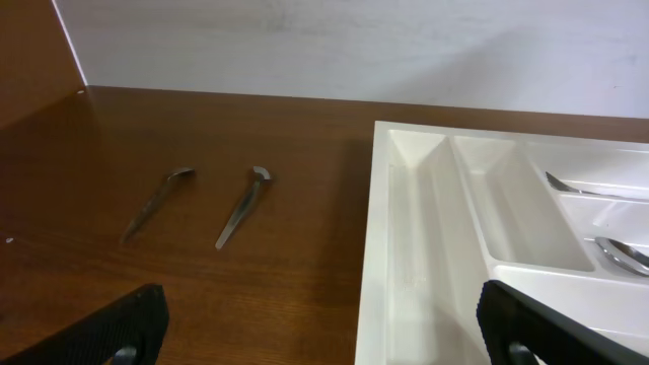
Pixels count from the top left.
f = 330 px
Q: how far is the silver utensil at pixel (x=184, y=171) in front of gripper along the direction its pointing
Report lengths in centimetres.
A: ~31.1 centimetres
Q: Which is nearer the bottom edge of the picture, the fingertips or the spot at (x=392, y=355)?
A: the spot at (x=392, y=355)
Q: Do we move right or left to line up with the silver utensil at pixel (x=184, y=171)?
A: left
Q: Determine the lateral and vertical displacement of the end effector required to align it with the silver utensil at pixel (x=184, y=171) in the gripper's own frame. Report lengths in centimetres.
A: 18.1 centimetres to the left, then 9.9 centimetres down
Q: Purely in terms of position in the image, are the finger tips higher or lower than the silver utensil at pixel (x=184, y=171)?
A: lower
